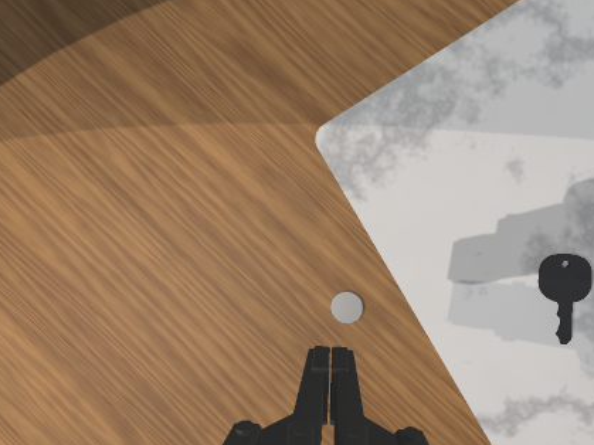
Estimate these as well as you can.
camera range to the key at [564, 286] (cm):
22.6
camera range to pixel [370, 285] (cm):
25.4
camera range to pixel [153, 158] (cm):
27.8
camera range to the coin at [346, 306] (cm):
25.5
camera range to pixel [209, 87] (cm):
26.7
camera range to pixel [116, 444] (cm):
29.7
